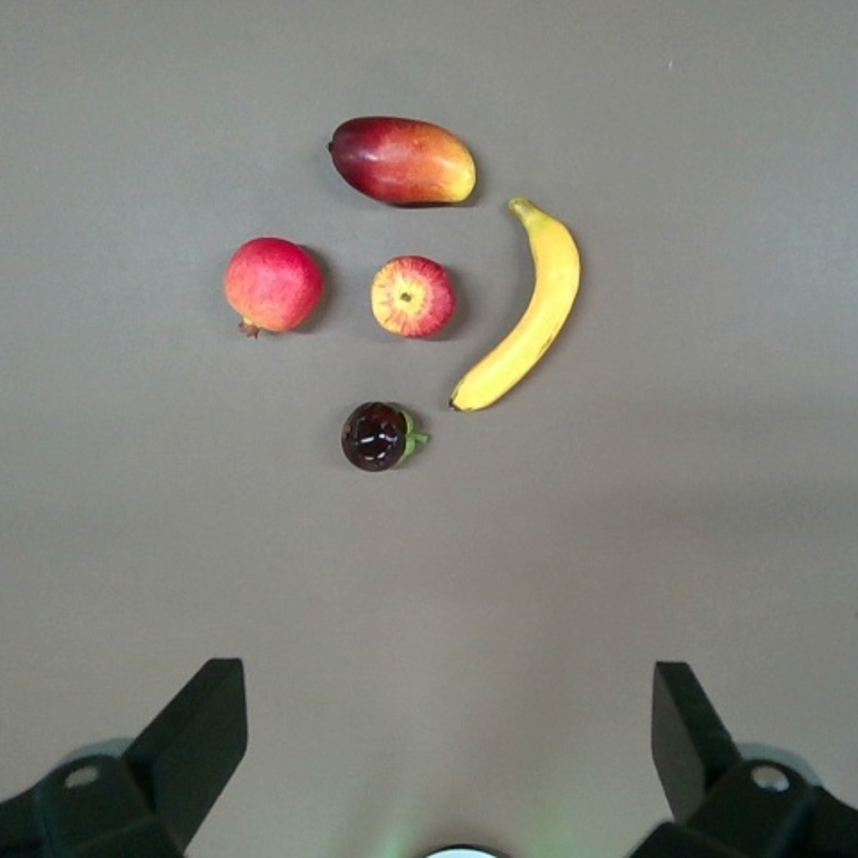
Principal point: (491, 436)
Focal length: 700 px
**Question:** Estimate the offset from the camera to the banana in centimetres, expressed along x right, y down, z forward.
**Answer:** (1.7, -6.8, 59.9)

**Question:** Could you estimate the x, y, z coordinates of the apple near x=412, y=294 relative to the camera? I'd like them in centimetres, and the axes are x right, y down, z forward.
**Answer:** (-6.5, -11.6, 56.6)

